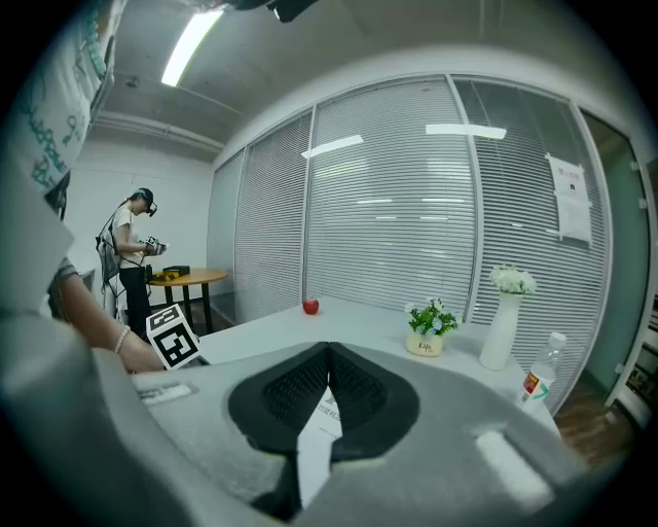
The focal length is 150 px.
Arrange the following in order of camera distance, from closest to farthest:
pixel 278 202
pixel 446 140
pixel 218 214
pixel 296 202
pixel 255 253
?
pixel 446 140
pixel 296 202
pixel 278 202
pixel 255 253
pixel 218 214

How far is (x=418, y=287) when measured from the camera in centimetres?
80.1

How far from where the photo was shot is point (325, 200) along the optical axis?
3.557 feet

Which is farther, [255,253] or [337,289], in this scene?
[255,253]

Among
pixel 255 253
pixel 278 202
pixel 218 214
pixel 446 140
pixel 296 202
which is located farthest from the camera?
pixel 218 214

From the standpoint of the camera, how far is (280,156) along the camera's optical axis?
4.319 ft

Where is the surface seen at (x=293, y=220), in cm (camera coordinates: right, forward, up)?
(-29.2, 123.5, 36.1)

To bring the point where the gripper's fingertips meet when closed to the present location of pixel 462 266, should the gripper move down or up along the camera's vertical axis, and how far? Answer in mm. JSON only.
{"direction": "up", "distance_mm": 44}

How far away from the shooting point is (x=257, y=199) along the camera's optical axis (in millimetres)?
1488

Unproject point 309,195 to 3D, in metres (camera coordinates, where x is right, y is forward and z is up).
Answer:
(-0.148, 1.148, 0.544)

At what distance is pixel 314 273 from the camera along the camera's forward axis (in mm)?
1160

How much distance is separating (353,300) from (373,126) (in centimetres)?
124.0

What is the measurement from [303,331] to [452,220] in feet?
3.025

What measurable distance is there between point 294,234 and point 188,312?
5.975ft

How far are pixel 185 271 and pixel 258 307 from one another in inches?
37.21

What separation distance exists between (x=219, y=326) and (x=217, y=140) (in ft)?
10.741

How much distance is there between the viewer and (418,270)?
2.623 ft

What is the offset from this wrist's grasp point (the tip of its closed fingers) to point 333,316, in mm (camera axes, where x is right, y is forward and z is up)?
(30, 636, -204)

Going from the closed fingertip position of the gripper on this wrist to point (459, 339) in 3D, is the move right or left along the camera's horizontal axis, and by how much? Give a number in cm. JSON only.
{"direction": "right", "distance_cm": 55.2}

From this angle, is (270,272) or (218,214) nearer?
(270,272)

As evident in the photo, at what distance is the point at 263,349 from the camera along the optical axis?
1.423ft

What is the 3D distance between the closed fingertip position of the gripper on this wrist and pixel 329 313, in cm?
70.1

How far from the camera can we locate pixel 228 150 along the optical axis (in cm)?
189.9

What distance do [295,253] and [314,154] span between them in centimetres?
83.8

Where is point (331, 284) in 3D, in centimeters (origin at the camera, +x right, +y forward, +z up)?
(1.9, 108.7, -14.3)

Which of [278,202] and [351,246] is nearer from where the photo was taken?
[351,246]

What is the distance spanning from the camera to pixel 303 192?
3.850 feet
